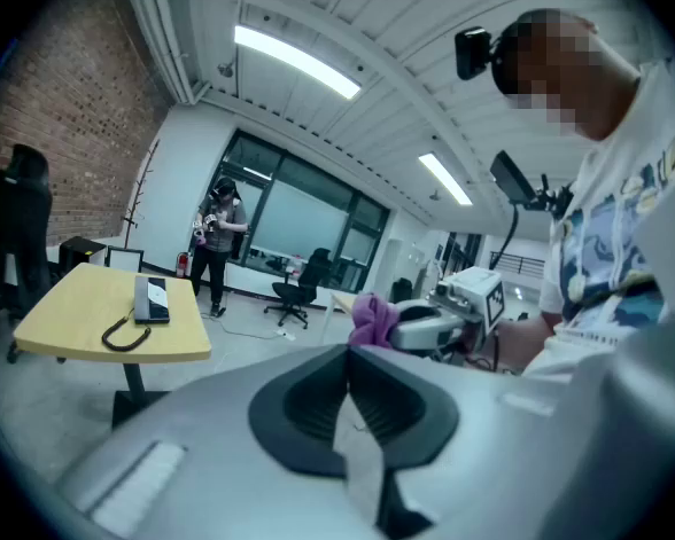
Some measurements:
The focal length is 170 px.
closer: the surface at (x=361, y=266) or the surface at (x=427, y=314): The surface at (x=427, y=314).
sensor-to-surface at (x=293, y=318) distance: 2.36 m.
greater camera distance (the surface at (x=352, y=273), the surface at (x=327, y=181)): The surface at (x=352, y=273).
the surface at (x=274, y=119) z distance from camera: 1.99 m.
